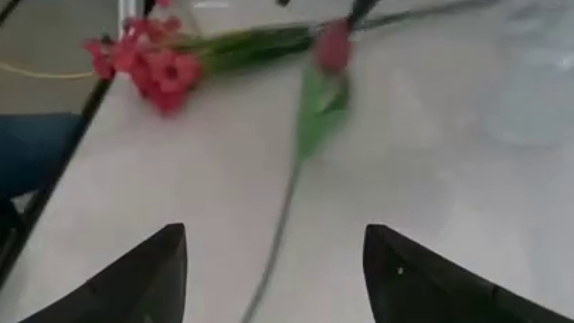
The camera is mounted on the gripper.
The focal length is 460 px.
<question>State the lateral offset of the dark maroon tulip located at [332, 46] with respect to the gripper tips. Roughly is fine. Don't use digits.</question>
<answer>Right by three inches</answer>
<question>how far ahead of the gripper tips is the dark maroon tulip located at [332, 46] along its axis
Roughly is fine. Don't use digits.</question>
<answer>Twelve inches</answer>
